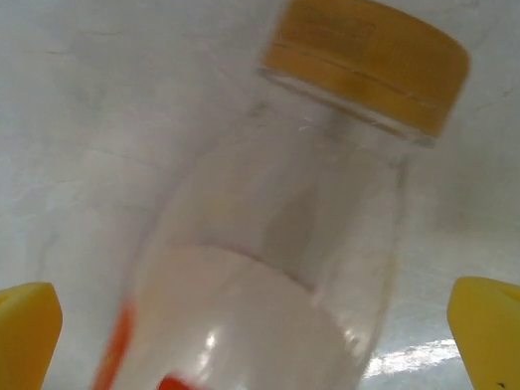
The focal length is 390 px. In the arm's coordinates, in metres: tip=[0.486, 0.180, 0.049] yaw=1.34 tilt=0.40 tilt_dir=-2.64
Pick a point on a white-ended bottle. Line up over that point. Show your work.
White-ended bottle: at (262, 281)
Spot straight below the gripper: (276, 251)
Offset right in the picture ~ -0.003 m
Offset up in the picture ~ -0.008 m
Picture right, in the arm's axes = (cos(yaw), sin(yaw)) = (cos(1.34), sin(1.34)) = (0.229, 0.973)
Picture up, in the arm's axes = (-sin(yaw), cos(yaw)) = (-0.973, 0.229)
Move = offset right * picture right + offset up * picture up = -0.003 * (0.229, 0.973) + (-0.008) * (-0.973, 0.229) = (0.007, -0.005) m
Goal = tip + move = (0.486, 0.180) + (0.007, -0.005) = (0.493, 0.175) m
Length of the move = sqrt(0.007**2 + (-0.005)**2) = 0.009 m
Lined up before the move (within 0.02 m)? 0.009 < 0.02, so yes
